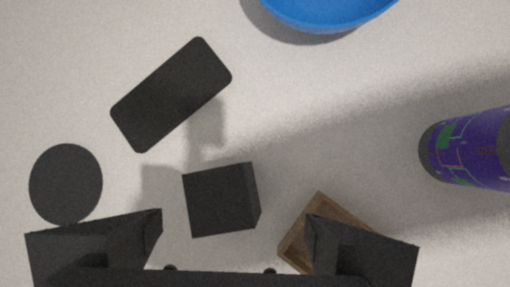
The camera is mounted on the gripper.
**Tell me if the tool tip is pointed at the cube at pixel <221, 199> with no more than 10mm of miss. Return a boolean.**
false

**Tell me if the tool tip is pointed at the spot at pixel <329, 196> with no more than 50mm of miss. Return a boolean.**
false

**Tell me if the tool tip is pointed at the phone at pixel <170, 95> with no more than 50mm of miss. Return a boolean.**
false

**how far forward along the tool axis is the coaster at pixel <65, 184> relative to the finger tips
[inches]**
5.4in

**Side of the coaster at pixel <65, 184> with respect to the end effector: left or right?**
left

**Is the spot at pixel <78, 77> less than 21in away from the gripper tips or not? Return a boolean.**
true

